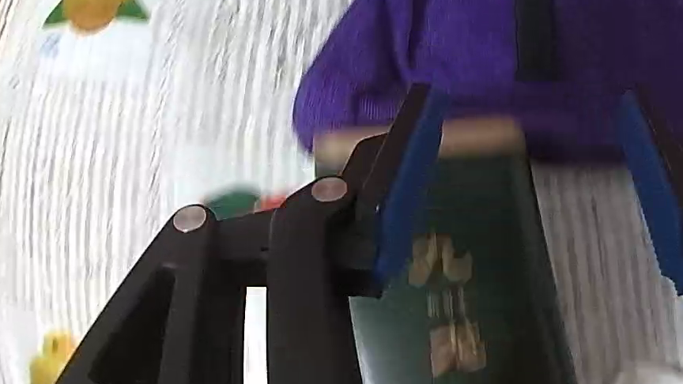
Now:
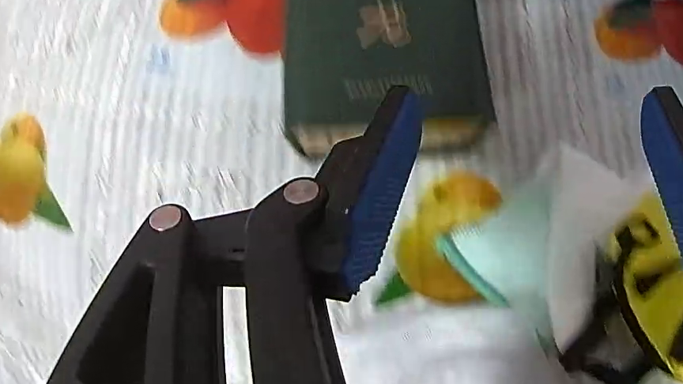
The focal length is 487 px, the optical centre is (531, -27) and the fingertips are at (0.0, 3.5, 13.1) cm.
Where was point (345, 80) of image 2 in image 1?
out of view
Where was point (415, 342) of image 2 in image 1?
out of view
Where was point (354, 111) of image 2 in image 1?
out of view
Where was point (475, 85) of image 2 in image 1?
out of view
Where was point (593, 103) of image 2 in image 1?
[667, 311]
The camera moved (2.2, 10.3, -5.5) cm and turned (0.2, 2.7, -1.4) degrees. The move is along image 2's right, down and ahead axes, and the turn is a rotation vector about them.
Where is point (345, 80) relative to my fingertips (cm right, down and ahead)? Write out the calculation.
In image 1: out of view, so can't triangulate
Depth: about 16.2 cm
Right of the camera: about -6.7 cm
Down from the camera: about 3.9 cm
From the fingertips = (right, down, depth) - fingertips = (-6.7, 3.9, 16.2) - (0.0, 3.5, 13.1) = (-6.7, 0.4, 3.1) cm
Between the fingers? no
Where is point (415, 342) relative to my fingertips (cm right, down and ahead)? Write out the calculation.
In image 1: out of view, so can't triangulate
Depth: about 16.1 cm
Right of the camera: about -5.0 cm
Down from the camera: about 16.0 cm
From the fingertips = (right, down, depth) - fingertips = (-5.0, 16.0, 16.1) - (0.0, 3.5, 13.1) = (-5.0, 12.5, 3.0) cm
Between the fingers? no
